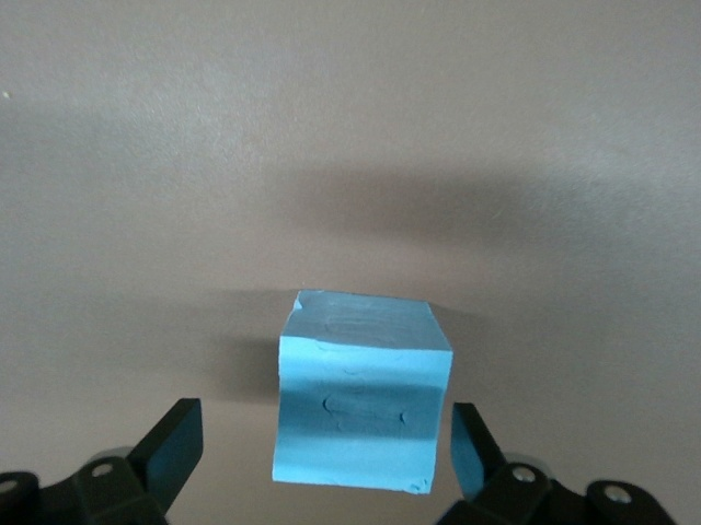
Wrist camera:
**How far into the scene is the blue block at x=362, y=400, counting from the camera?
1: 151 mm
2: 328 mm**
1

**How long would a straight line from point x=106, y=16 to the blue block at x=362, y=400 be?
1: 93 mm
2: 184 mm**
2

**I'd like to know the distance between point x=377, y=313 and point x=493, y=459.
1: 114 mm
2: 77 mm**
2

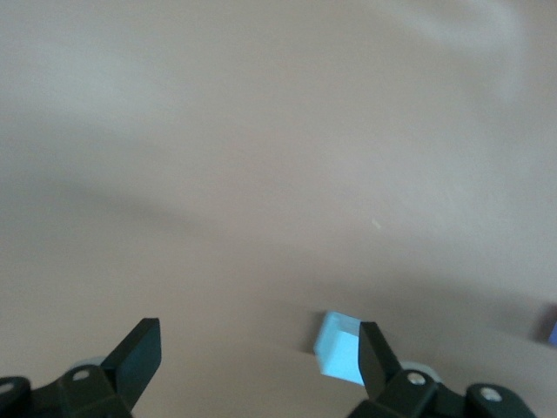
**How far into the scene is the blue block at x=339, y=354, counting from the camera?
1: 870 mm
2: 598 mm
3: 282 mm
4: 411 mm**
4

**How long would a straight line from point x=372, y=360 to the blue block at x=339, y=354 be?
1: 309 mm
2: 2484 mm
3: 618 mm
4: 1239 mm**
1

**I'd like to know the distance between point x=252, y=243 and point x=95, y=392.
1: 177 mm
2: 346 mm
3: 675 mm
4: 1318 mm**
2

